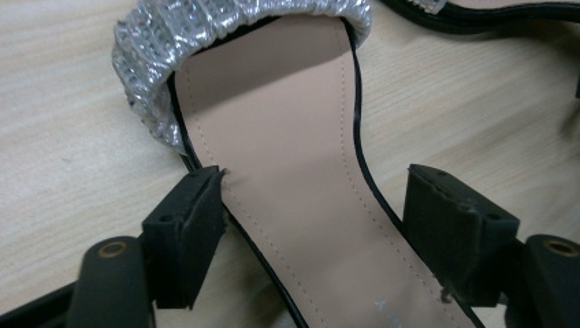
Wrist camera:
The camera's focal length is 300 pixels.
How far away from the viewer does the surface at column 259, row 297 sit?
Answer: It's roughly 12.3 centimetres from the lens.
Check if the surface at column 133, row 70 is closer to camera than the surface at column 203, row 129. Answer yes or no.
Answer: Yes
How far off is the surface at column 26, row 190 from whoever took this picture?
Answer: The depth is 11.0 centimetres.
